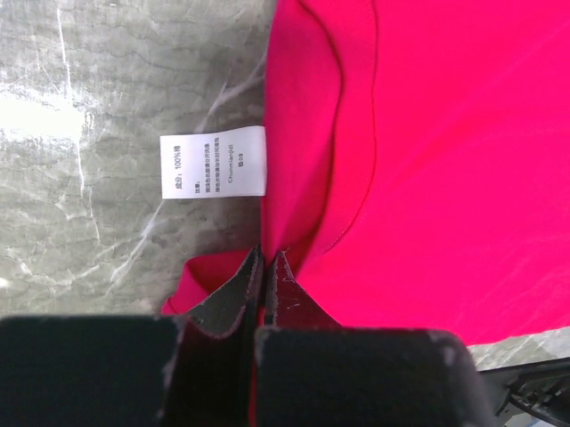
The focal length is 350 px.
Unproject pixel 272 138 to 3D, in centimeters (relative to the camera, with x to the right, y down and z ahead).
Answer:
(-0.5, -3.4, 15.5)

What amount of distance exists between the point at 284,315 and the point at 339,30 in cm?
12.2

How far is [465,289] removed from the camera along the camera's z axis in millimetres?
262

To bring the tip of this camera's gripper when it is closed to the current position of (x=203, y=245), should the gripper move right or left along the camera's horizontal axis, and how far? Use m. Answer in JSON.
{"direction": "left", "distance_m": 0.036}

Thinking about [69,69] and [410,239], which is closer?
[69,69]

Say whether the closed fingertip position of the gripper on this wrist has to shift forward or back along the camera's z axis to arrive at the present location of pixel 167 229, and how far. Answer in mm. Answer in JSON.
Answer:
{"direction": "forward", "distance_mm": 22}

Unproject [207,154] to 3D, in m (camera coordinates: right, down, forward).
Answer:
(-0.035, -0.028, 0.158)

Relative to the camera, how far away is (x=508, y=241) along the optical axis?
0.25 metres

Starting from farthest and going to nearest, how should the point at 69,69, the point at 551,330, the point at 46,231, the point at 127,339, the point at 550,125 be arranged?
1. the point at 551,330
2. the point at 550,125
3. the point at 46,231
4. the point at 69,69
5. the point at 127,339

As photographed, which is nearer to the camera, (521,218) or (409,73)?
(409,73)

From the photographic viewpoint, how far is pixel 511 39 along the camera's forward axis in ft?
0.55

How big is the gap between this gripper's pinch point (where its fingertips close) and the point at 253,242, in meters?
0.04

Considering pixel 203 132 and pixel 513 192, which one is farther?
pixel 513 192

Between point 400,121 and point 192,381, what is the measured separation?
160mm

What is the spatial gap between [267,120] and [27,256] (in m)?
0.12

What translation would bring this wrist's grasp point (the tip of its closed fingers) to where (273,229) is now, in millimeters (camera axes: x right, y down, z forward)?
(1, -12, 8)

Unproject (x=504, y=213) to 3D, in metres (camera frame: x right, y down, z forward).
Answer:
(0.148, -0.002, 0.231)

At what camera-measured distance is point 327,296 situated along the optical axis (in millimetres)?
213

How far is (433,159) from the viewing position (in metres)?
0.19

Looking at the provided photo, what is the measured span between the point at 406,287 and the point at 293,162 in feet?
0.44

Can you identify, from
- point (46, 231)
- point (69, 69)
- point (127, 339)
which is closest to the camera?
point (127, 339)

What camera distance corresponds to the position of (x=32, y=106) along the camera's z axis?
12.9 centimetres

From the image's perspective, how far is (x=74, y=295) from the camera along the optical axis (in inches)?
6.79

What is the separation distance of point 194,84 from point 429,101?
0.11 metres

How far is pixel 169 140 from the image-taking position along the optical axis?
0.15 m

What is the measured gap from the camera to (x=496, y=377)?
39.2cm
